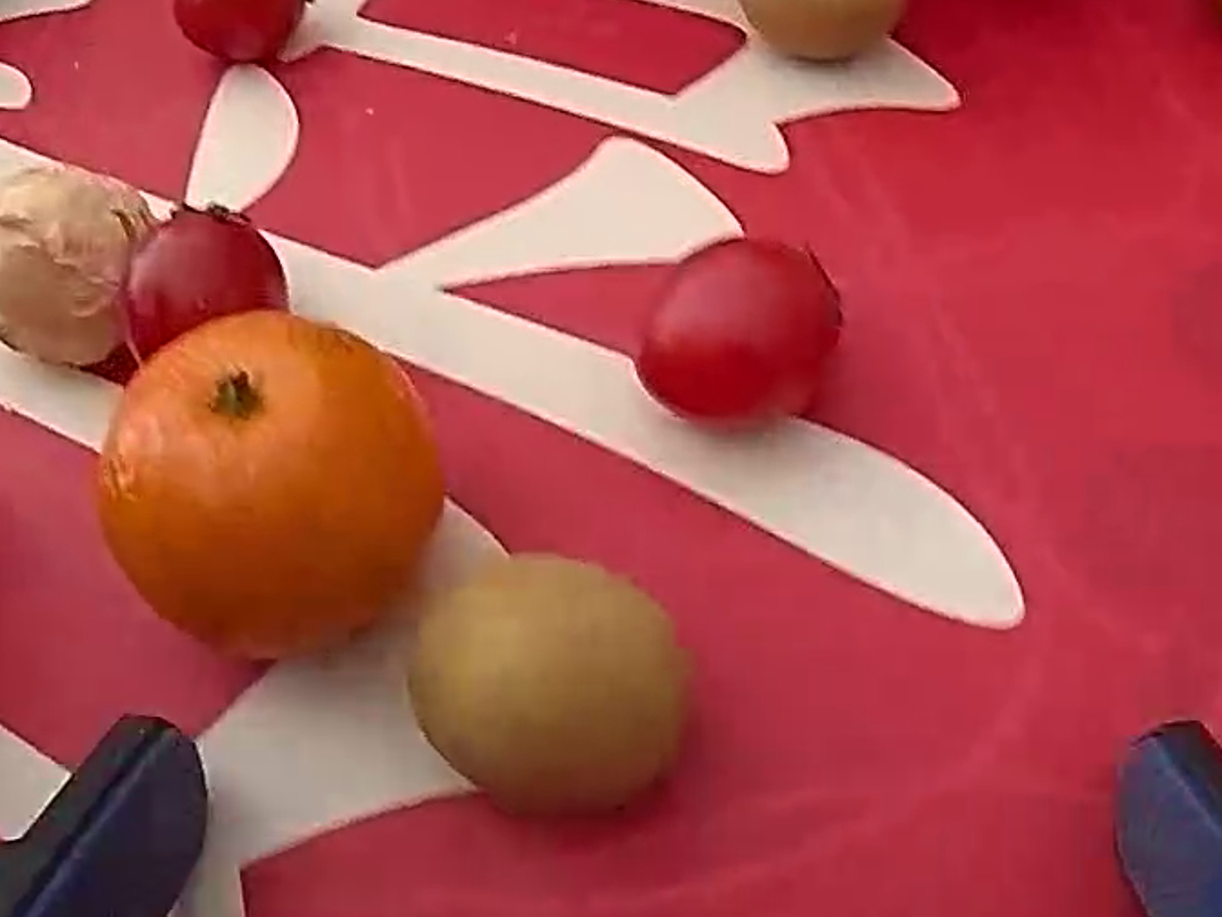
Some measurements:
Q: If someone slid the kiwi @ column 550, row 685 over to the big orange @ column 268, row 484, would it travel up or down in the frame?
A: up
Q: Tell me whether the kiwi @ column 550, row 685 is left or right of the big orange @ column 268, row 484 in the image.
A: right
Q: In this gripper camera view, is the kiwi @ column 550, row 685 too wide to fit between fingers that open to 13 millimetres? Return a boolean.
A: True
